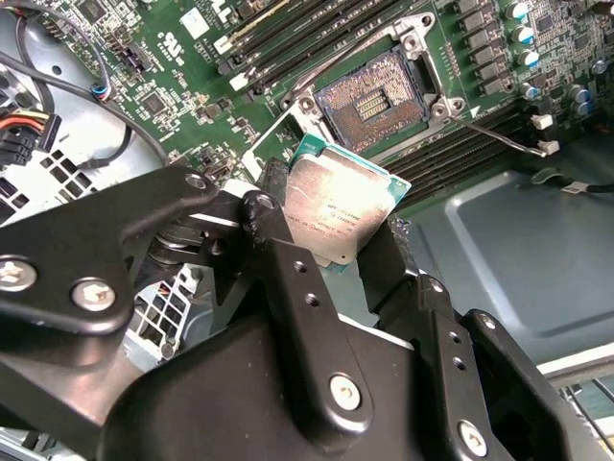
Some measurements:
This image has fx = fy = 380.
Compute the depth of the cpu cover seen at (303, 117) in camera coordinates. 24.2cm
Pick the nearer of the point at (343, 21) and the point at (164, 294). The point at (343, 21)
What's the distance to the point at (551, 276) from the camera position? 20.2cm
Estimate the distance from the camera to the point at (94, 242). 7.3cm
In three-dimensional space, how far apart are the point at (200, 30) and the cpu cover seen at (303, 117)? 7.8cm
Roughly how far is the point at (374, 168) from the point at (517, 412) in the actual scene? 8.7cm
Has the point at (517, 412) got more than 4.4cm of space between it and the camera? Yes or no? Yes
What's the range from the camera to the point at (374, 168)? 14.1cm
